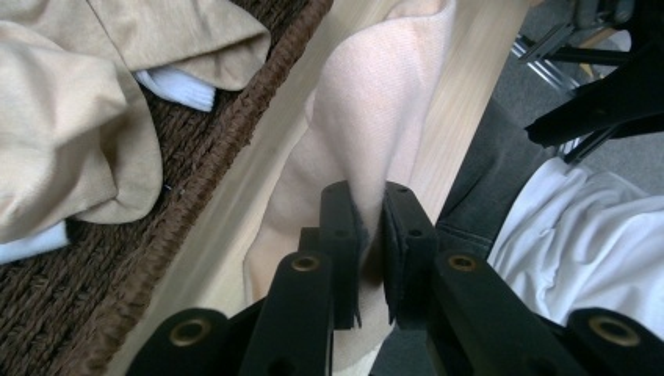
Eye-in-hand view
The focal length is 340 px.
Measured from the camera, the farther of the beige cloth at (370,99) and the white cloth at (577,256) is the white cloth.
The true width of the white sock at (176,86) is 0.019 metres.
The z-distance from the camera to the white sock at (176,86) is 0.215 metres.
